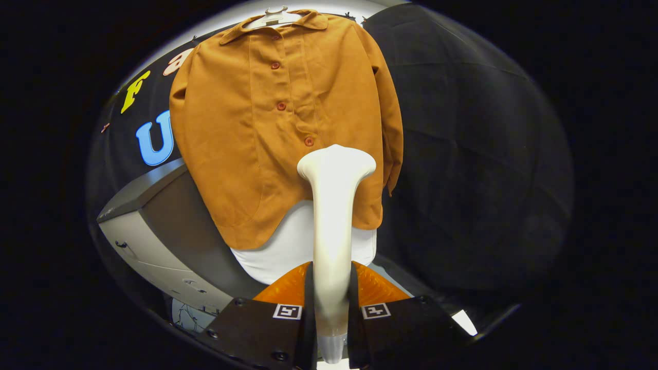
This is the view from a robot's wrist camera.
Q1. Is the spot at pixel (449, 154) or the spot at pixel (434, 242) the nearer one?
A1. The spot at pixel (449, 154).

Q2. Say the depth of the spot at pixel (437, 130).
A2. 52.0 cm.

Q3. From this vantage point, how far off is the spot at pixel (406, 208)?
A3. 78.4 cm.

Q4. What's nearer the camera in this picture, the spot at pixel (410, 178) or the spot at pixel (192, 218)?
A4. The spot at pixel (192, 218).

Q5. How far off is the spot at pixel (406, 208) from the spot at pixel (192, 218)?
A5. 83.9 cm.

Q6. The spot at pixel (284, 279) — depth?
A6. 10.6 cm.

